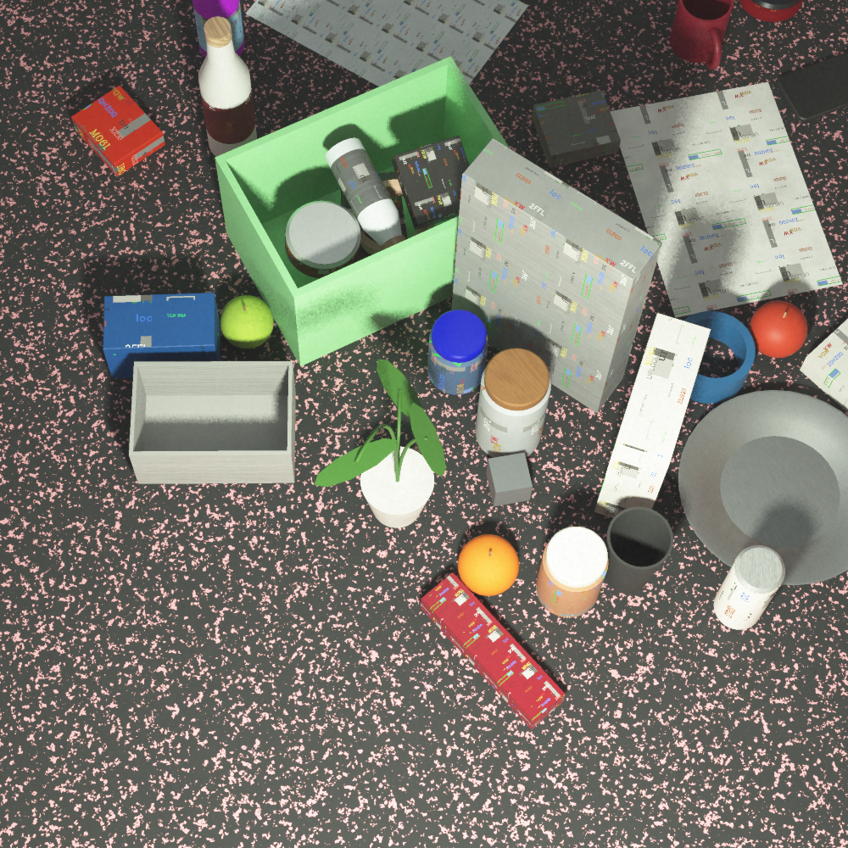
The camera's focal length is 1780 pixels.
- I want to know how far the jar seen at column 512, row 403 is from the camera. Measure in feet. Format: JSON
- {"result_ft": 6.2}
- What distance separates the box seen at column 492, row 650 from the camera? Measure in feet. Format: JSON
- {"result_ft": 6.3}
- How far does the point at column 113, row 480 lie from the point of view of this shot? Measure in feet. Format: JSON
- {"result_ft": 6.6}
- Find the real distance, not the image one, between the point at column 655, row 813 and the point at column 220, row 196. Measure in feet. Format: JSON
- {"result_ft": 2.9}
- I want to know how far the point at column 220, row 196 is from the camera. Measure in feet. Format: JSON
- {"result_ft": 7.1}
